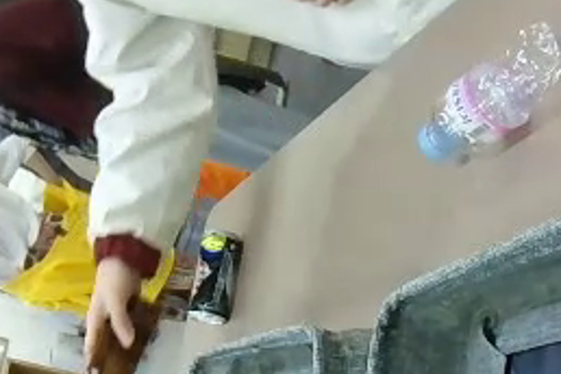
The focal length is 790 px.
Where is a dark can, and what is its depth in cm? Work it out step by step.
Pixel: (222, 248)
Edges: (208, 323), (224, 233)
Apparent size = √((224 − 208)² + (323 − 233)²) = 91 px
Physical size ≈ 13.3 cm
Distance from the camera = focal length × physical size ÷ apparent size = 790 × 13.3 ÷ 91 = 115.5 cm
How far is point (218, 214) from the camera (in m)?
1.296
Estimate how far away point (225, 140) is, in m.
2.456
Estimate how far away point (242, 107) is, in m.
2.402
